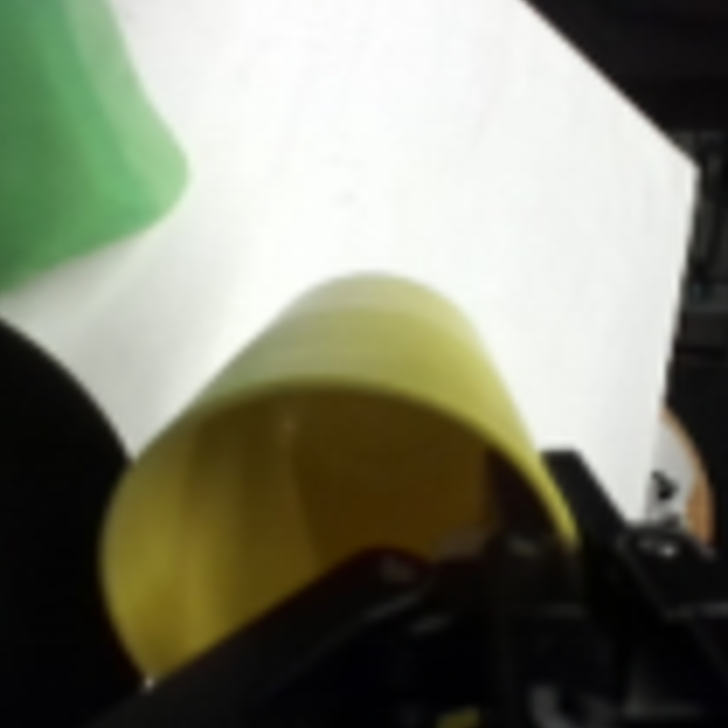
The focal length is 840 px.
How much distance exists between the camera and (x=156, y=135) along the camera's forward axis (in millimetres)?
276

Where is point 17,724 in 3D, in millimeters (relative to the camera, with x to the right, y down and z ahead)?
(-100, 104, 243)

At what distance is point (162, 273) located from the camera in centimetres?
31.2

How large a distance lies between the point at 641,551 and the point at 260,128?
0.270 metres

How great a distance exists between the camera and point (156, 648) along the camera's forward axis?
0.481ft

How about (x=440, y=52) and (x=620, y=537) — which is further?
(x=440, y=52)

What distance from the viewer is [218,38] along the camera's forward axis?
328mm

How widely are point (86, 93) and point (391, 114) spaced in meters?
0.185

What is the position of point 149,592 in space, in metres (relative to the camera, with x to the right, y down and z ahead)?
(-0.038, 0.041, 0.149)

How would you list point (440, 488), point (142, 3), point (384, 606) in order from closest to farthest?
point (384, 606)
point (440, 488)
point (142, 3)

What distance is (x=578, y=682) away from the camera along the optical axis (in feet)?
0.272

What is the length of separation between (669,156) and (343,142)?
32.7 cm

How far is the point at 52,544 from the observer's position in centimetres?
25.2

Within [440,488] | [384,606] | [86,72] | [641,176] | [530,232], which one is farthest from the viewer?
[641,176]

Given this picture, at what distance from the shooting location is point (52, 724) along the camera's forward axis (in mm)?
241

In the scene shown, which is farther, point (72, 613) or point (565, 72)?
point (565, 72)

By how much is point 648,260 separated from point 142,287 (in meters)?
0.396

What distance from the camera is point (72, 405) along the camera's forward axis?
22.9 centimetres

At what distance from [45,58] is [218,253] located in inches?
4.25

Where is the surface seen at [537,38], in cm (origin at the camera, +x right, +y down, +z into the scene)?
(10.0, -18.8, 48.3)

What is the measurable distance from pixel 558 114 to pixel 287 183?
21.8 centimetres

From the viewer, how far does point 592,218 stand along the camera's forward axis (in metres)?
0.529
